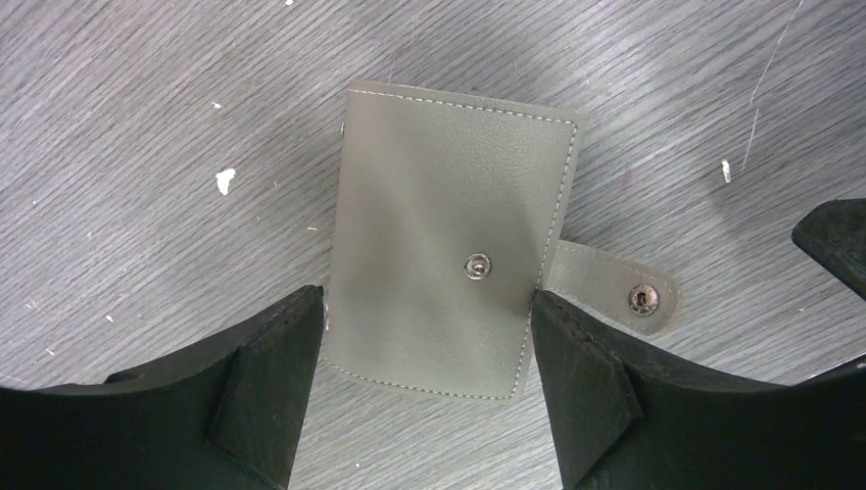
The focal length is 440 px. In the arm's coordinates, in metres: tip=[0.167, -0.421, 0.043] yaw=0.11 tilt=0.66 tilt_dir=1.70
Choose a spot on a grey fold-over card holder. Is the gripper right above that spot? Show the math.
Grey fold-over card holder: pixel (459, 167)
Spot straight below the gripper: (425, 300)
Gap right in the picture ≈ 0.011 m
Gap up in the picture ≈ 0.045 m
Picture right, in the arm's axes = (cos(yaw), sin(yaw)) = (cos(0.11), sin(0.11)) = (0.994, 0.110)
Picture up, in the arm's axes = (-sin(yaw), cos(yaw)) = (-0.110, 0.994)
Move = gap right × picture right + gap up × picture up = 0.011 × (0.994, 0.110) + 0.045 × (-0.110, 0.994) = (0.006, 0.046) m
Goal = tip + move = (0.167, -0.421) + (0.006, 0.046) = (0.173, -0.375) m
Distance to move = √(0.006² + 0.046²) = 0.046 m
Lined up (within 0.02 m)? 0.046 ≥ 0.02, so no
